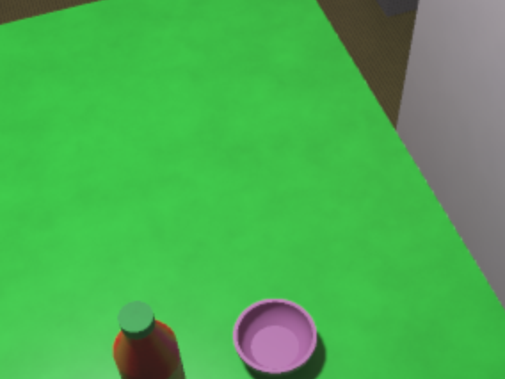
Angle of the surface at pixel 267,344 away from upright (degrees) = 90
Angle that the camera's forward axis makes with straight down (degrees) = 39
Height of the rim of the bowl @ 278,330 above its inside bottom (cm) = 2.8
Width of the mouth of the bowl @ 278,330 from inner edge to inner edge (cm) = 7.9
